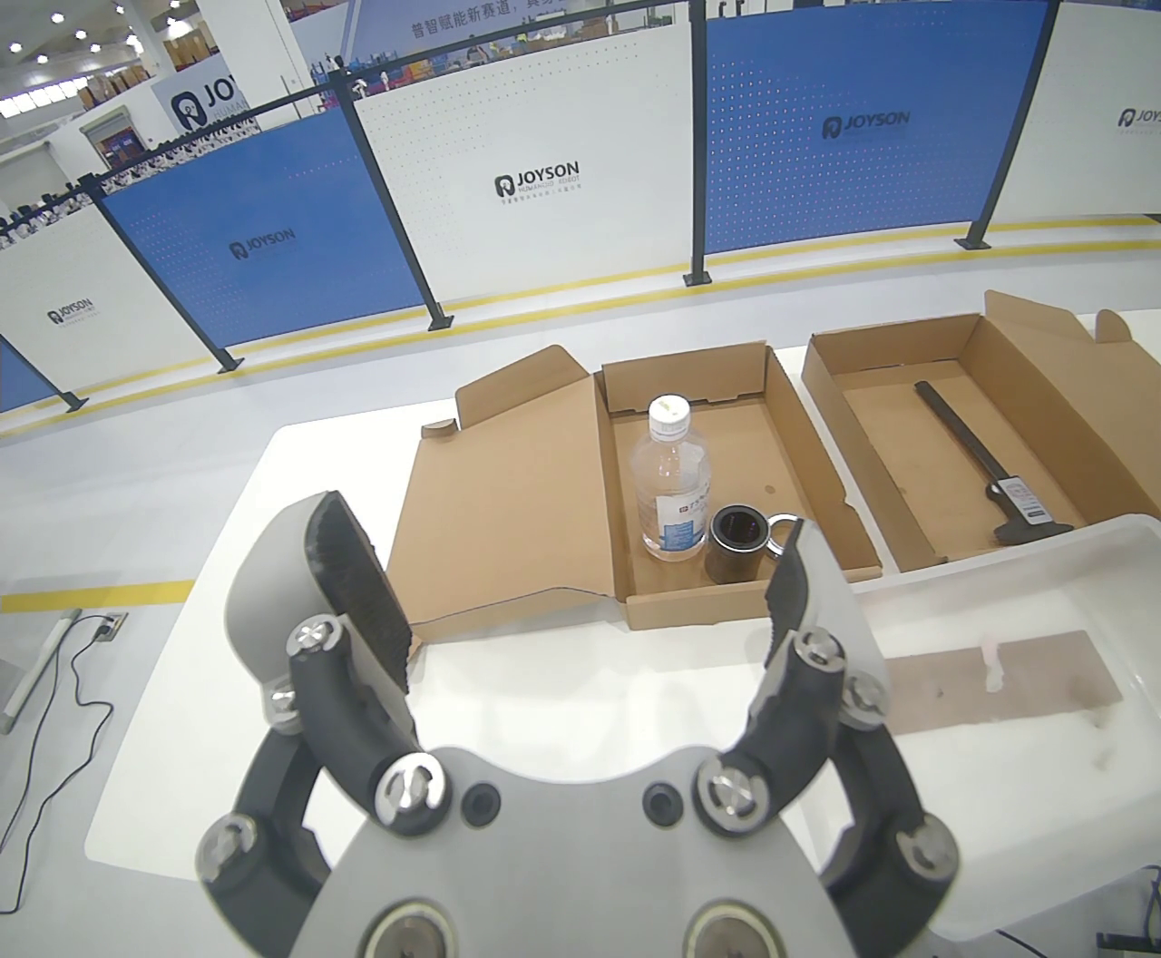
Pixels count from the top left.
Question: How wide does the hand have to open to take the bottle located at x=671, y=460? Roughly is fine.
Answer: Around 6 centimeters across.

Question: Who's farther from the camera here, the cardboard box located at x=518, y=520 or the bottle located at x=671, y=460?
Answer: The cardboard box, by depth.

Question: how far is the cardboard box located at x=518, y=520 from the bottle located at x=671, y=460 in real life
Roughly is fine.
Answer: Roughly 19 centimeters.

